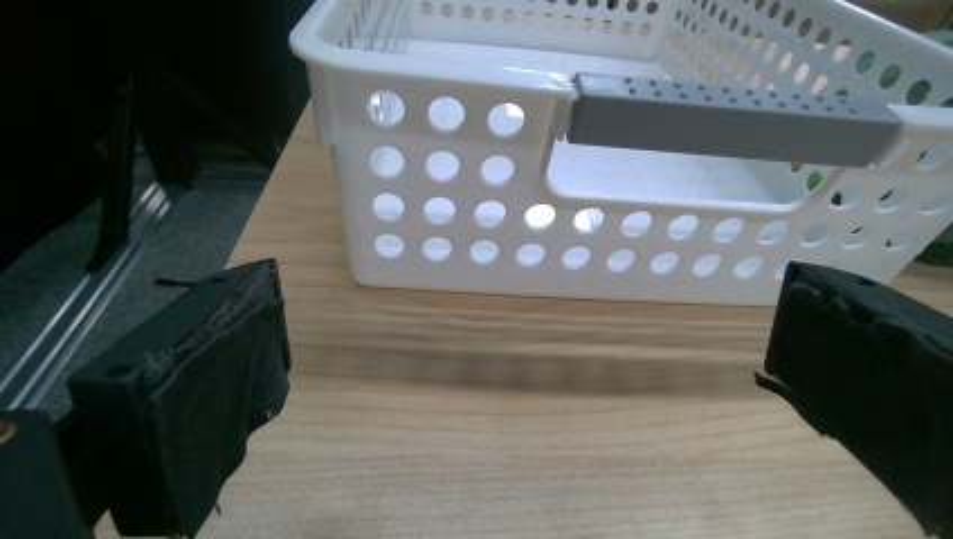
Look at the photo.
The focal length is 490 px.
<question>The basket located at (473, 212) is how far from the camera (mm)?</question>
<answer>149 mm</answer>
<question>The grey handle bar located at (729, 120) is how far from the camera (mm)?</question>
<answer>114 mm</answer>
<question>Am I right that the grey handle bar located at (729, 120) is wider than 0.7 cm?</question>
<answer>Yes</answer>
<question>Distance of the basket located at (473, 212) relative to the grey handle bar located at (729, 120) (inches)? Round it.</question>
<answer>3 in</answer>
